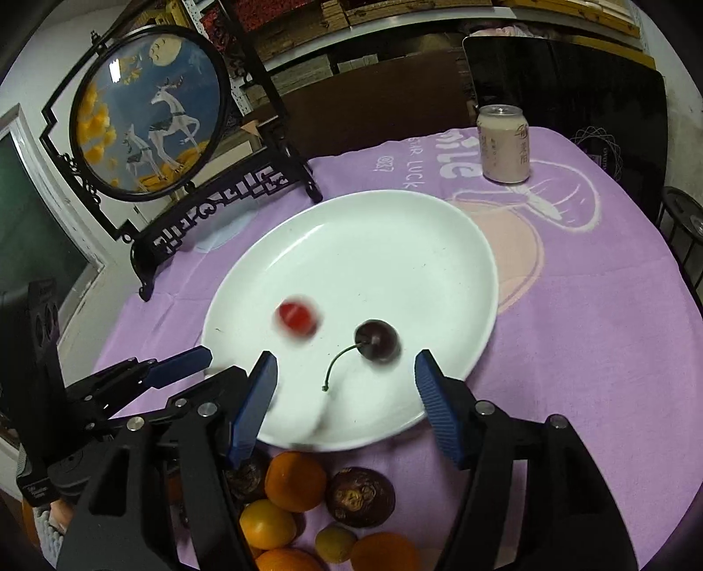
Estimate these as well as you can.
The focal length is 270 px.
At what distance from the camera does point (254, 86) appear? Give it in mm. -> about 865 mm
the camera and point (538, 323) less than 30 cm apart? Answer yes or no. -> yes
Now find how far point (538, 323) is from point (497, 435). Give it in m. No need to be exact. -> about 0.13 m
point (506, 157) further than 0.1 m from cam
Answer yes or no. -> yes
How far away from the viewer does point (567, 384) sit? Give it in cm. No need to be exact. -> about 12 cm
